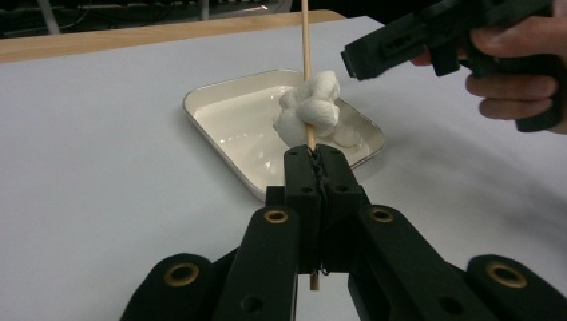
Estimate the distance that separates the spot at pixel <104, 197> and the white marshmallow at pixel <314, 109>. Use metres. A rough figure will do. 0.16 m
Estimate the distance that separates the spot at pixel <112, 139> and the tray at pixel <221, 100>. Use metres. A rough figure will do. 0.11 m
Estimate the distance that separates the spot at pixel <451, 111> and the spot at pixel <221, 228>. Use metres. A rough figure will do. 0.33 m
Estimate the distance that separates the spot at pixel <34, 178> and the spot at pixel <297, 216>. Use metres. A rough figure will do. 0.22 m
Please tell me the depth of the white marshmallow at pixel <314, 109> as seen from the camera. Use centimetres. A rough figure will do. 12 cm
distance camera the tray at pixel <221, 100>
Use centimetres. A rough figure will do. 29 cm
